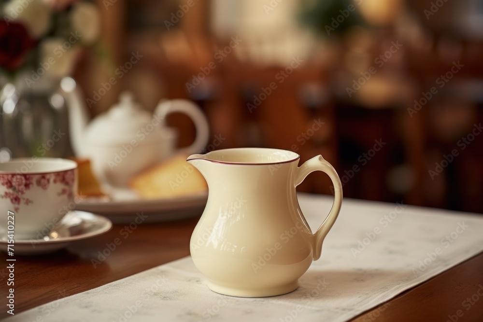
The camera sees the white plate at (x=149, y=208) at a depth of 4 ft.
The slice of cake at (x=169, y=179) appears at a camera distance of 4 ft.
